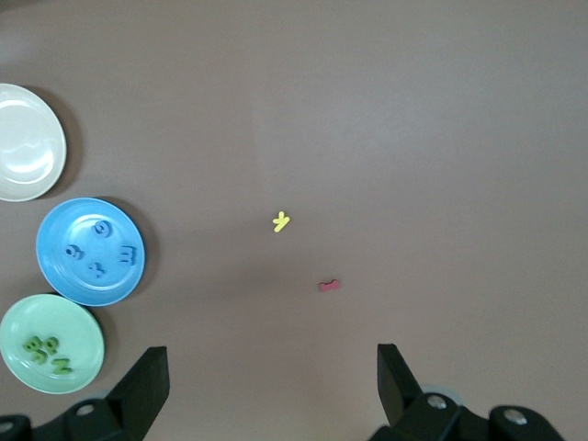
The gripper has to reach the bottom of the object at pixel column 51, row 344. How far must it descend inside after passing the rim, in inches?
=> 0.6 inches.
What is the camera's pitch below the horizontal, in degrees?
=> 81°.
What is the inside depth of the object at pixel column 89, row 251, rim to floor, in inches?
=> 0.8 inches.
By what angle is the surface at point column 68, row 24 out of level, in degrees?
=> 0°.
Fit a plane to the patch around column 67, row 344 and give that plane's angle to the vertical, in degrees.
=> 88°.
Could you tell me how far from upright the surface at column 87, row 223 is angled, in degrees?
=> 88°.
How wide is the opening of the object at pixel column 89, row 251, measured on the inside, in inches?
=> 7.1 inches.
